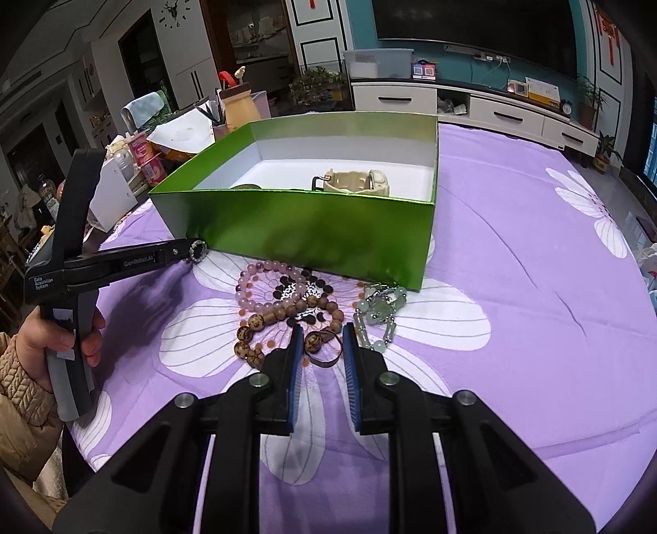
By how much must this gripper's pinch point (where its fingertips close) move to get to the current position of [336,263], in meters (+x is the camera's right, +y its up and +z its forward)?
(0.008, 0.039, 0.057)

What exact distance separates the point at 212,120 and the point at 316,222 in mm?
466

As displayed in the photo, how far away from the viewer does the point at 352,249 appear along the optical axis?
6.64 inches

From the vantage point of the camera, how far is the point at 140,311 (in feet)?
0.667

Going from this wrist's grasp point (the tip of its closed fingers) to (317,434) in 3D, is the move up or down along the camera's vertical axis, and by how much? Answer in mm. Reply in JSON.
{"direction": "down", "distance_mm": 57}

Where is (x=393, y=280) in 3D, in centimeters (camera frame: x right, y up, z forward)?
(4.9, -0.9, 17.5)

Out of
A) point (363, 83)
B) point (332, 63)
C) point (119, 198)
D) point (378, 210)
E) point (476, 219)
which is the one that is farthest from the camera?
point (332, 63)

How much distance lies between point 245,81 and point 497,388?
11.455ft

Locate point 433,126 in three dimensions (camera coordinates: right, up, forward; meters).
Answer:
(0.130, 0.168, 0.248)

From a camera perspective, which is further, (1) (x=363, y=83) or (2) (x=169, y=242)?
(1) (x=363, y=83)

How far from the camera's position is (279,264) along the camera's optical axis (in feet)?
0.692

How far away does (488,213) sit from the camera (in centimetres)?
22.0

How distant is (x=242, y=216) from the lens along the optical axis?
18.6 cm

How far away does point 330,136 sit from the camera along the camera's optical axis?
314mm

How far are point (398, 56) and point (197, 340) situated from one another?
1890 mm

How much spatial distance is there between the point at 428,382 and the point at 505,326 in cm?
7.1

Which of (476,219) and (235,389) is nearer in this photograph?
(235,389)

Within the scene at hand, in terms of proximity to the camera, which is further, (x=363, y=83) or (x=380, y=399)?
(x=363, y=83)

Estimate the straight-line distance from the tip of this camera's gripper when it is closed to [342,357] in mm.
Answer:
31

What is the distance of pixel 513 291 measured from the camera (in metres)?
0.156

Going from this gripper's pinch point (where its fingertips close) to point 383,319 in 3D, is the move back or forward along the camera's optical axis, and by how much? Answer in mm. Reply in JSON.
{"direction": "forward", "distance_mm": 30}

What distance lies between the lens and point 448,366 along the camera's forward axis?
0.436 ft

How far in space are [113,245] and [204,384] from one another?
33.4cm

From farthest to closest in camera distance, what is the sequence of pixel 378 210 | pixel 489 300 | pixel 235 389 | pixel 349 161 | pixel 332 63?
pixel 332 63
pixel 349 161
pixel 489 300
pixel 378 210
pixel 235 389

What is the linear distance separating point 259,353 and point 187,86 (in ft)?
10.702

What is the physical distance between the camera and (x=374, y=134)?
0.289 meters

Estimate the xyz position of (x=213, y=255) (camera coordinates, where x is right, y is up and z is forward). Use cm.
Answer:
(-11.3, 1.2, 24.0)
